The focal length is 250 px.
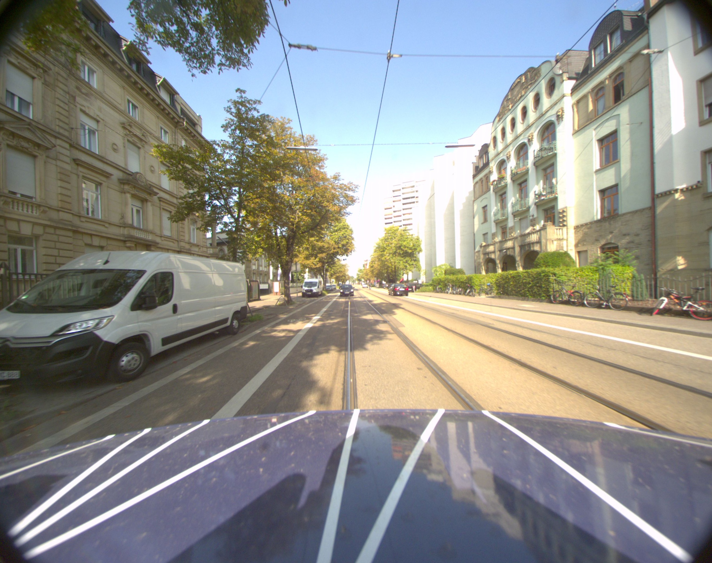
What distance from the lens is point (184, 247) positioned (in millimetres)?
22454

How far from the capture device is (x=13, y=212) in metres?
11.1

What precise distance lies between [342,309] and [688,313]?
1376 centimetres

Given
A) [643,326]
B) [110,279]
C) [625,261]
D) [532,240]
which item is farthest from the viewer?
[532,240]

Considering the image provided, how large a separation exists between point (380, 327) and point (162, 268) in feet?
21.7

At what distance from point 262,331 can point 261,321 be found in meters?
1.79

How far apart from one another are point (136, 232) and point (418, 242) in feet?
142

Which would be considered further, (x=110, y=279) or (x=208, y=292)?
(x=208, y=292)

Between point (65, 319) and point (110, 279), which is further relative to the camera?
point (110, 279)

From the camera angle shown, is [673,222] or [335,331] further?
[673,222]

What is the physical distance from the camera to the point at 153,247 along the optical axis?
740 inches

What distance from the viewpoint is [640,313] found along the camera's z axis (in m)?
9.44

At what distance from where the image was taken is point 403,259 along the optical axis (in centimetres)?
4813

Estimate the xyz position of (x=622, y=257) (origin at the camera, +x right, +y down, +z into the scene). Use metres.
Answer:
(16.53, -1.66, 15.59)

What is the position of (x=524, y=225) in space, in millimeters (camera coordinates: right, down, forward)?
(16100, -5660, 24138)

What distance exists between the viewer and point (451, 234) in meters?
47.3

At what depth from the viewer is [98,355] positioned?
391 centimetres

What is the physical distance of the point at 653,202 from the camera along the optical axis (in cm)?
1386

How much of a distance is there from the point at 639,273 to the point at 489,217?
17303mm

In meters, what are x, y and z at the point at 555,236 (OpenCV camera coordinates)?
(15.04, -3.62, 18.94)

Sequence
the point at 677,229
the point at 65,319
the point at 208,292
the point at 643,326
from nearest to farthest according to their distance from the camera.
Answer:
the point at 65,319
the point at 208,292
the point at 643,326
the point at 677,229

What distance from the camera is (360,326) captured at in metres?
9.40

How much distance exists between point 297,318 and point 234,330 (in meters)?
4.40
